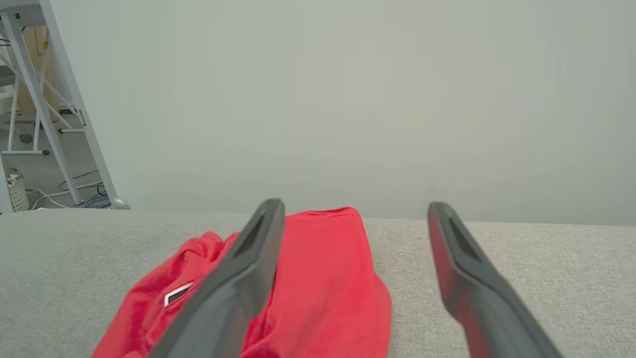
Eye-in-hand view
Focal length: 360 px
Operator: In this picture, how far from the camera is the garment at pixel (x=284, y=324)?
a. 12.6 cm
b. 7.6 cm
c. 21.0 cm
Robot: c
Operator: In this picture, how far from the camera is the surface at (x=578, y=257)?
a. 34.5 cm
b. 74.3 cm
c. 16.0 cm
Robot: a
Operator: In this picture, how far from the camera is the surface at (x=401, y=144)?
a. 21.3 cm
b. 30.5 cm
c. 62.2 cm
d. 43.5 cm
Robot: c
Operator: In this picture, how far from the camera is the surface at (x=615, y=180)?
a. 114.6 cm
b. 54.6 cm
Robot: b
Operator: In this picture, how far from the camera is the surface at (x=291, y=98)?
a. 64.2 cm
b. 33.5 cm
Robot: a
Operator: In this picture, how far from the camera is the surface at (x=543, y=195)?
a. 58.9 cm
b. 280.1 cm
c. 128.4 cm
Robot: a
